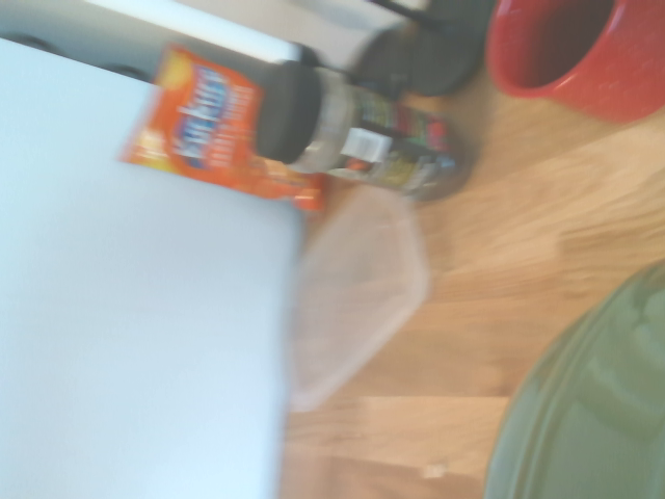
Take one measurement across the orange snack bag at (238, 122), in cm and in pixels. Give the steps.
Actual size ≈ 11.4 cm
Opposite edges: (221, 186), (250, 80)
Size in pixels = √((250 − 221)² + (186 − 80)²) = 110 px
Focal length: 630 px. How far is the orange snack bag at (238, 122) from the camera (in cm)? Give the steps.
Depth = focal length × actual size ÷ size in pixels = 630 × 11.4 ÷ 110 = 65.3 cm
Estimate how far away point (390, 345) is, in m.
0.508
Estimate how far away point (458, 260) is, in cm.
46.1
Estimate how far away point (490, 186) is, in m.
0.448
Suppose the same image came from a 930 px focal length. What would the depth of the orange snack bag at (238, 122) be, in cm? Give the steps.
Depth = focal length × actual size ÷ size in pixels = 930 × 11.4 ÷ 110 = 96.4 cm
